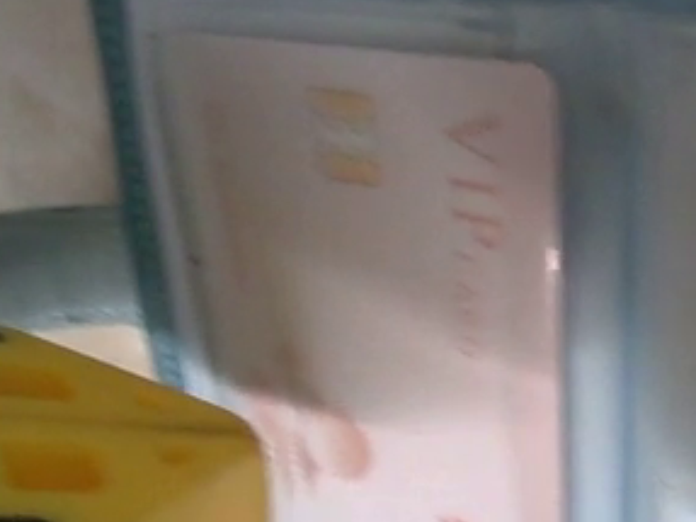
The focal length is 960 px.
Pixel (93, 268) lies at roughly 162 mm from the camera.
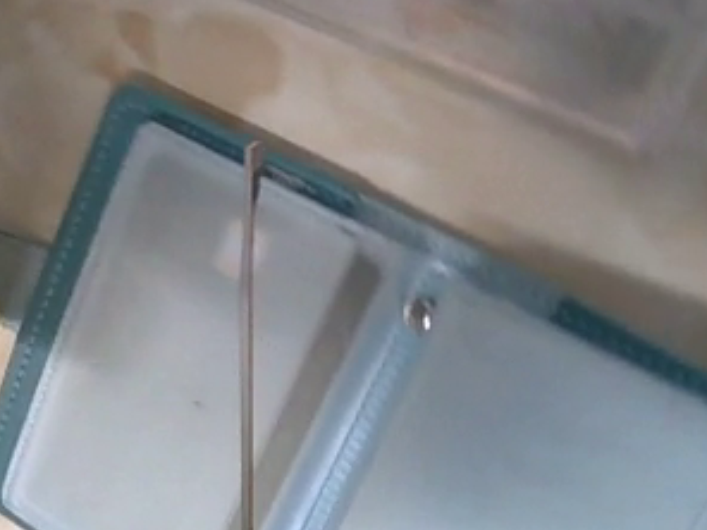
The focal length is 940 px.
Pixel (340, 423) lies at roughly 179 mm from the camera.
